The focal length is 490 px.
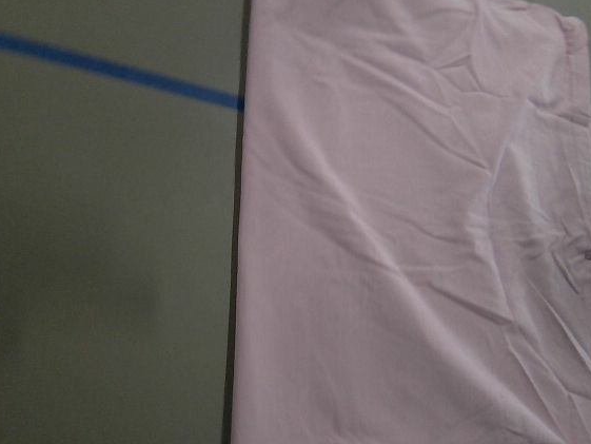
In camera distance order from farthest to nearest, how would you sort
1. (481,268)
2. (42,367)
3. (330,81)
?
(481,268) > (330,81) > (42,367)

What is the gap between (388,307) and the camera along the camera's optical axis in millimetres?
311

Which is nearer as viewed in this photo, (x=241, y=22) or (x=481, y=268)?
(x=241, y=22)

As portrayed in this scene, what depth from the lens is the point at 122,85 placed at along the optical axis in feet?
0.892

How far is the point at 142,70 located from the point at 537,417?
35.2cm

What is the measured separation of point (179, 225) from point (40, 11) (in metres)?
0.137

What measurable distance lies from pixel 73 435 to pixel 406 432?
0.188 metres

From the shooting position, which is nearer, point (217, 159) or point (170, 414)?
point (170, 414)

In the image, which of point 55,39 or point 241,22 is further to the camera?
point 241,22

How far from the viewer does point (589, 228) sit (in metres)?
0.417

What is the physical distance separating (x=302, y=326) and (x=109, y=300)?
0.108 m

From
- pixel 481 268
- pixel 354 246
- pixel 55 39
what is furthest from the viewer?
pixel 481 268

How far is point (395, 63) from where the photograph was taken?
0.362m

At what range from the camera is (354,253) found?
1.011ft

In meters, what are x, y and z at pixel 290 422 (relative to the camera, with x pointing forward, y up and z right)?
(0.270, -0.111, -0.003)

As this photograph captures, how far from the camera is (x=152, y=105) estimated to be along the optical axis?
277mm

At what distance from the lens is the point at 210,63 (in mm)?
298

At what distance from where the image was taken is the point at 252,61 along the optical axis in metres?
0.311

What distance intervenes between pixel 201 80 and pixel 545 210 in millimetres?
289

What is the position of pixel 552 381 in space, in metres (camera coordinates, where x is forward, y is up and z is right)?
(0.363, -0.118, 0.191)

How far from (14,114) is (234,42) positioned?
134mm

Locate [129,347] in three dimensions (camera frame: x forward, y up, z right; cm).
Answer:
(24.6, -6.3, -8.4)

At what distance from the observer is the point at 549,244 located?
1.284 feet
